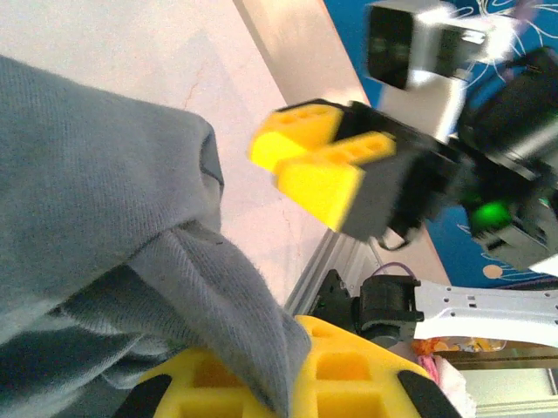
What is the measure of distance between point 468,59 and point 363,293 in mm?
343

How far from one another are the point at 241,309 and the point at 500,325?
445 millimetres

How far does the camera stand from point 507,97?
0.215m

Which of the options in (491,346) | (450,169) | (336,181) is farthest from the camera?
(491,346)

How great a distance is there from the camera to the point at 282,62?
684 mm

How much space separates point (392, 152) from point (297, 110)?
0.070 metres

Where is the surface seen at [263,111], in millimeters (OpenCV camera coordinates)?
(-26, -162, 575)

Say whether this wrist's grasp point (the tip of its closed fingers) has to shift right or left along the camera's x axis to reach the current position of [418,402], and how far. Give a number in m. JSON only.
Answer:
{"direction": "right", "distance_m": 0.021}

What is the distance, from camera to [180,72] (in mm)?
438

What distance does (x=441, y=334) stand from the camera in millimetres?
421

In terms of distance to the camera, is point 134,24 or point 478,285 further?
point 478,285

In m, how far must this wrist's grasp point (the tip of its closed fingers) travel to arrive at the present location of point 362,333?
0.394

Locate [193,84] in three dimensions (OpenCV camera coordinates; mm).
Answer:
(-113, -164, 452)

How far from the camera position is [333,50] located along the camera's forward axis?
2.088ft

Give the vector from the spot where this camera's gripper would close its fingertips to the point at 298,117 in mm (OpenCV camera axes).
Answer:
(10, -91, 117)

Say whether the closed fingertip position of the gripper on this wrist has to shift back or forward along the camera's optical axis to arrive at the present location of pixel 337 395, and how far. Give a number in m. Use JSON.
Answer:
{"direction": "back", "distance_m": 0.035}

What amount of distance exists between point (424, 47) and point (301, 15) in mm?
529

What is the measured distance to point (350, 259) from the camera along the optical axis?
668 millimetres

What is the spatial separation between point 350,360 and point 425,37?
6.74 inches

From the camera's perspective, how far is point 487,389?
1.047 meters

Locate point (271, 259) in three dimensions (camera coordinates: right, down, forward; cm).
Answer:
(-1.1, 7.0, 47.6)

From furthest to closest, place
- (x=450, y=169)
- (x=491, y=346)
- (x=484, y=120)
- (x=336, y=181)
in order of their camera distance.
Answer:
(x=491, y=346) → (x=484, y=120) → (x=450, y=169) → (x=336, y=181)

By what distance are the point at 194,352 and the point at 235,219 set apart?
37.0 centimetres

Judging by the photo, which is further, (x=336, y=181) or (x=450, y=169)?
(x=450, y=169)

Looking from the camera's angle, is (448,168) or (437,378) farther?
(437,378)

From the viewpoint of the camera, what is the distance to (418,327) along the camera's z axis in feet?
1.369

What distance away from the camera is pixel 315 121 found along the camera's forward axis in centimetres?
20.7
